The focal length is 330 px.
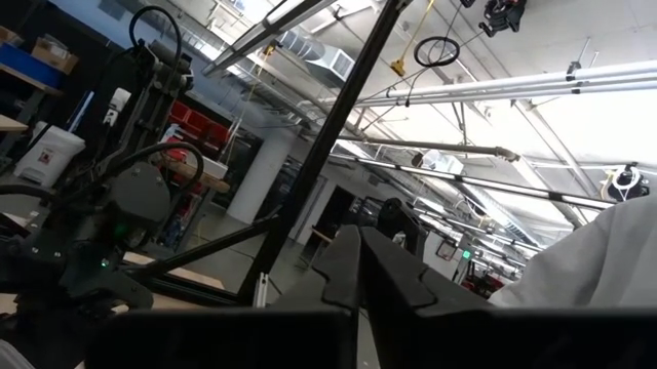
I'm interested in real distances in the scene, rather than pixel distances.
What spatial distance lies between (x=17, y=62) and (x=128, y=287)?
14.117 feet

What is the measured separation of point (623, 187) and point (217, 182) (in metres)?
4.11

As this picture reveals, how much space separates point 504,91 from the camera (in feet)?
9.89

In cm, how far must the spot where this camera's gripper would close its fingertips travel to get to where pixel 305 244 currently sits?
491.0

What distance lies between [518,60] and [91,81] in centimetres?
445.9

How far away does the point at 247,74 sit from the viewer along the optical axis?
5.25 m

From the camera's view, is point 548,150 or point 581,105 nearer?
point 581,105

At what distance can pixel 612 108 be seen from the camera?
9.534ft

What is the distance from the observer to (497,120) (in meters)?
3.92

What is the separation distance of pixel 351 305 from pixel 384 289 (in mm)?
20

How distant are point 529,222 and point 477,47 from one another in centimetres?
332.7

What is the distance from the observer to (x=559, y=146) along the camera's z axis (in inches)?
142.96

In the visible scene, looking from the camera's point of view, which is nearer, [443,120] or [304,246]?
[443,120]

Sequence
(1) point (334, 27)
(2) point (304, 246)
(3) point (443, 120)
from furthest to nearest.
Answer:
(2) point (304, 246) → (3) point (443, 120) → (1) point (334, 27)

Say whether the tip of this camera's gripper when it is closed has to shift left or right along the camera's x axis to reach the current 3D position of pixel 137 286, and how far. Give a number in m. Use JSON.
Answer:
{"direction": "left", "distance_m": 0.194}

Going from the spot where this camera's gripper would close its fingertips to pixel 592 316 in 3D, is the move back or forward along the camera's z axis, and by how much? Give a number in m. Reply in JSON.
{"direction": "back", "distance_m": 0.075}

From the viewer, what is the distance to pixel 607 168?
12.163 ft

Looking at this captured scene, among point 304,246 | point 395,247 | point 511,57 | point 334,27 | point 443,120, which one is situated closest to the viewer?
point 395,247

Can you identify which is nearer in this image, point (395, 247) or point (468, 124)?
point (395, 247)

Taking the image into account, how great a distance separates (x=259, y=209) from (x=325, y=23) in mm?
2804

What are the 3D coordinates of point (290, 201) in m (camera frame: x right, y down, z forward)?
(-0.094, 0.032, 0.769)

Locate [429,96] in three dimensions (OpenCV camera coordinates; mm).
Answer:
(1077, -990, 3620)

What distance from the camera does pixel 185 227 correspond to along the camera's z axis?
334.1 cm

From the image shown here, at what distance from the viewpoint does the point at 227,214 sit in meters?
5.13

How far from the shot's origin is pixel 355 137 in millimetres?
5497

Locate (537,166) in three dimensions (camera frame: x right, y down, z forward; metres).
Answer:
(2.756, -0.278, 4.403)

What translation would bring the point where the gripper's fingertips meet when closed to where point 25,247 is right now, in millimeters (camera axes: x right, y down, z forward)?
(-272, 33, 172)
